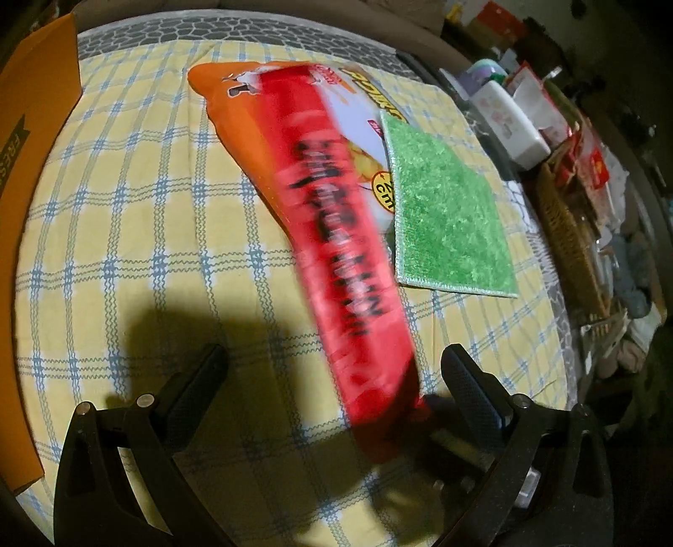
* **the point at (385, 115) distance to camera (meters):** 0.20
* **depth reading for the point at (387, 201) (meters):** 0.17
* **the point at (412, 296) range from camera (meters):** 0.16
* **deeper of the point at (371, 435) and the point at (463, 330):** point at (463, 330)
* **spatial distance the point at (463, 330) to the point at (371, 435) (meters):** 0.11
* **camera depth of the point at (130, 294) (meters):** 0.09
* **the point at (329, 296) range from camera (meters):** 0.13
